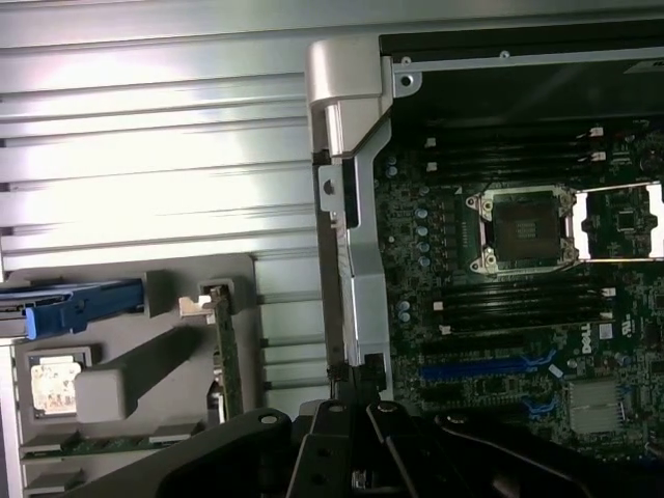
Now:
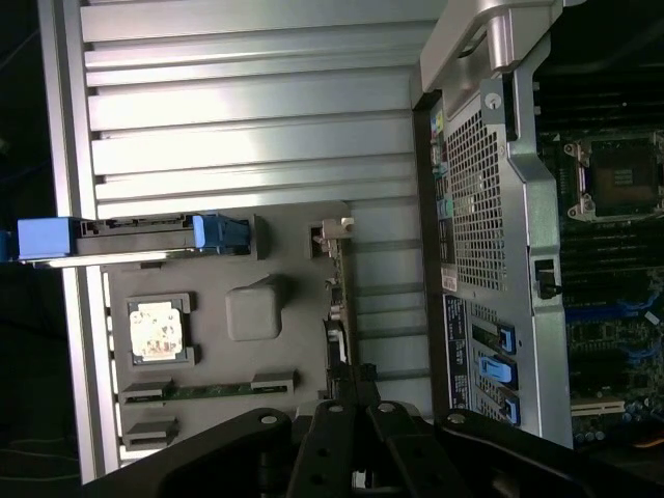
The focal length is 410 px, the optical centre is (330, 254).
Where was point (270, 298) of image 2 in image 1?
[117, 381]
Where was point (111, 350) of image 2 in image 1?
[17, 400]
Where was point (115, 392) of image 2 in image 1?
[21, 443]
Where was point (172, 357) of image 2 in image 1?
[74, 410]
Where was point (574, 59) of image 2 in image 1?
[470, 115]
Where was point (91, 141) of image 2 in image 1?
[0, 193]
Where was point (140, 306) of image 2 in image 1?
[42, 360]
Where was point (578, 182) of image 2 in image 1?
[479, 235]
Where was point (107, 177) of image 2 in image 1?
[15, 229]
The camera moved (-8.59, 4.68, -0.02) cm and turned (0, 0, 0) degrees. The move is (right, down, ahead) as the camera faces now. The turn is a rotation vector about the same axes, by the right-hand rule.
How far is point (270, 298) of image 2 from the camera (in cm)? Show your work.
Match in image 1: (117, 381)
Lens distortion: small
Corrected for the turn = (117, 381) rotated by (0, 0, 0) degrees = (117, 381)
Disparity in x = 117 - 270 = -153 px
Pixels from centre = 117 - 330 = -213 px
Depth = (focal length * move right - pixels from centre * move ahead) / disparity = (410 * (-8.59) - (-213) * (-0.02)) / (-153) = (-3521.9 - 4.26) / (-153) = -3526.16 / (-153) = 23.0 cm
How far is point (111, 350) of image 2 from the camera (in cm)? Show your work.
Match in image 1: (17, 400)
Lens distortion: small
Corrected for the turn = (17, 400) rotated by (0, 0, 0) degrees = (17, 400)
Disparity in x = 17 - 111 = -94 px
Pixels from centre = 17 - 330 = -313 px
Depth = (focal length * move right - pixels from centre * move ahead) / disparity = (410 * (-8.59) - (-313) * (-0.02)) / (-94) = (-3521.9 - 6.26) / (-94) = -3528.16 / (-94) = 37.5 cm
